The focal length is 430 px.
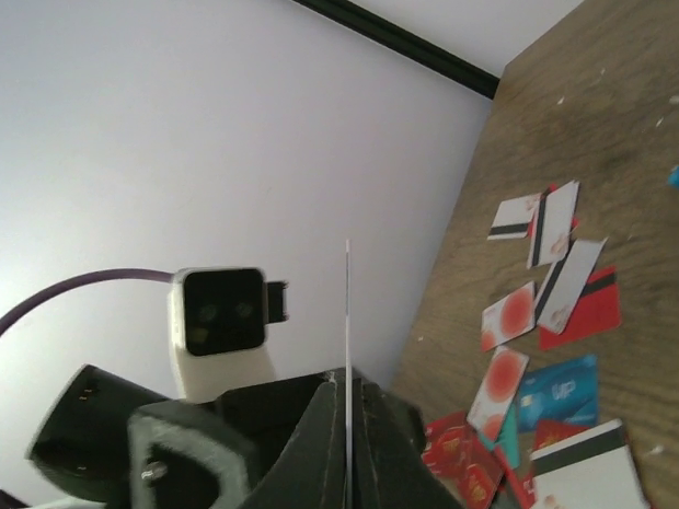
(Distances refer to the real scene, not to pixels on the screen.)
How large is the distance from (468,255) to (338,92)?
1.225ft

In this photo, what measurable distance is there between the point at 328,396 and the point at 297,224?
2.153ft

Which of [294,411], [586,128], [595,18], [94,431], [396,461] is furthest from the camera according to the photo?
[595,18]

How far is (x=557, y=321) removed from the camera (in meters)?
0.376

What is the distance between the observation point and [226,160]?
0.713 metres

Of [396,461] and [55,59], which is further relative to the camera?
[55,59]

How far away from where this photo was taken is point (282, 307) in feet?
0.766

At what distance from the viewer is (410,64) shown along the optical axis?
778 mm

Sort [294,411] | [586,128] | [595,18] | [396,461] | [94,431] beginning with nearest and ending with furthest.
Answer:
[396,461]
[294,411]
[94,431]
[586,128]
[595,18]

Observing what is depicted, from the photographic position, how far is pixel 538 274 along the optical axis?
43.0 centimetres

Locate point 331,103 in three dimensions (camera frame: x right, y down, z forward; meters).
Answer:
(-0.015, -0.266, 0.749)

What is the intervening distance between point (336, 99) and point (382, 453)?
0.753m

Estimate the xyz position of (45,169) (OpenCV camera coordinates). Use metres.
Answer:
(-0.452, -0.131, 0.652)

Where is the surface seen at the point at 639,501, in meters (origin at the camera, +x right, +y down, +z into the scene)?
(0.179, 0.148, 0.252)

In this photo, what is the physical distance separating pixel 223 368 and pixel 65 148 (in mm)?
623

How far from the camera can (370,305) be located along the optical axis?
749 mm

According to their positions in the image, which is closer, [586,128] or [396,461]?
[396,461]

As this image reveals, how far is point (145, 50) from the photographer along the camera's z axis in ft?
2.259

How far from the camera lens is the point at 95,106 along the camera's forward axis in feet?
2.192

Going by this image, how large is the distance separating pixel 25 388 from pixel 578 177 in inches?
31.07

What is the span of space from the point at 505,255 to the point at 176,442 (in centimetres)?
44.1

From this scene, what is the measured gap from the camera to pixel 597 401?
30.6cm
